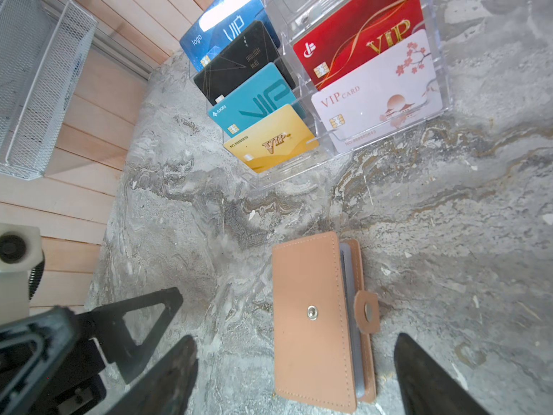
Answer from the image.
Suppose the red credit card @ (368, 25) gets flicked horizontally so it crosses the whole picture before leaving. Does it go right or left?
left
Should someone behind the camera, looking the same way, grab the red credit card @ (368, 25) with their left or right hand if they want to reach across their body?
left
